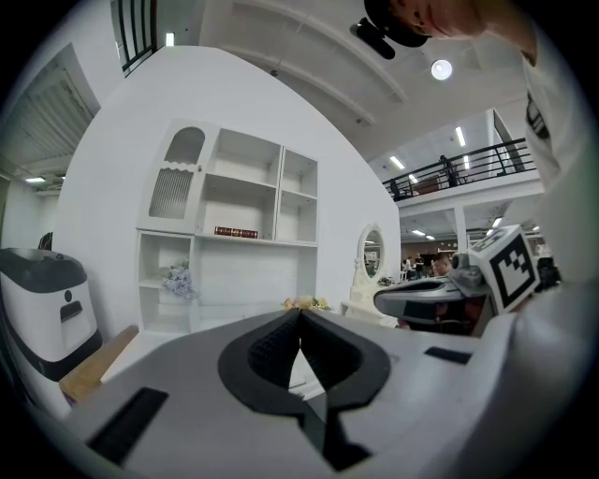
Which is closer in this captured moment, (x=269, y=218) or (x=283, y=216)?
(x=269, y=218)

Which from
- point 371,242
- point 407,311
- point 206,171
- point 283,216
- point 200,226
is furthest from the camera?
point 371,242

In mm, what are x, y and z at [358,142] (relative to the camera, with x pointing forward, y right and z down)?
(4621, 2359, -3796)

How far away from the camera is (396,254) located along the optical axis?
1.972 m

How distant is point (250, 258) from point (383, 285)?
1591mm

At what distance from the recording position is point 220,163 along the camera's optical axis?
86.0cm

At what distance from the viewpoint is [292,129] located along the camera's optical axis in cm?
115.6

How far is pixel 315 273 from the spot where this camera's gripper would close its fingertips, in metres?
0.812

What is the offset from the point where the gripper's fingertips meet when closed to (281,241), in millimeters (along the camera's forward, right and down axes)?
(683, -103, -44)

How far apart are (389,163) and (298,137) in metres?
5.391

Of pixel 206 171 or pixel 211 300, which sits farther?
pixel 211 300

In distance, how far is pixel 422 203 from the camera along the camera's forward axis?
3144 mm

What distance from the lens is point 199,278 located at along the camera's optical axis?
0.763 meters

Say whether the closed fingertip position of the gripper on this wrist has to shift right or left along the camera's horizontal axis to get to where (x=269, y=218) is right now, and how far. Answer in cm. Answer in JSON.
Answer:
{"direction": "left", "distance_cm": 18.8}

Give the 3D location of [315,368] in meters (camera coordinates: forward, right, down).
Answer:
(0.081, 0.013, 0.092)

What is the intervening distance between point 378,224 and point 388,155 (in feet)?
14.393

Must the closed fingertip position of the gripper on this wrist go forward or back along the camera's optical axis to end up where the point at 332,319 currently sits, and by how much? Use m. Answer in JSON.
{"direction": "back", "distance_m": 0.023}

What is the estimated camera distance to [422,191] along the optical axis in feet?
10.676

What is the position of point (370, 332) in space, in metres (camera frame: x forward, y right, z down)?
(0.061, 0.037, 0.048)

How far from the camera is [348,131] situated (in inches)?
172.14

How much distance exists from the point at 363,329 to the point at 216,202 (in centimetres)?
101.5

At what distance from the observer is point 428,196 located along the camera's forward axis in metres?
2.968

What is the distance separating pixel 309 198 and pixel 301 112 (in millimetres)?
1162

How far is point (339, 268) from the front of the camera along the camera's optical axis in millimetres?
1315

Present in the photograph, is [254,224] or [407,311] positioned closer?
[407,311]

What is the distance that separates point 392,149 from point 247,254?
17.753 feet

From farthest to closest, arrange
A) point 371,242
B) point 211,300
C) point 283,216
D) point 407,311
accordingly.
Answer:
point 371,242
point 283,216
point 211,300
point 407,311
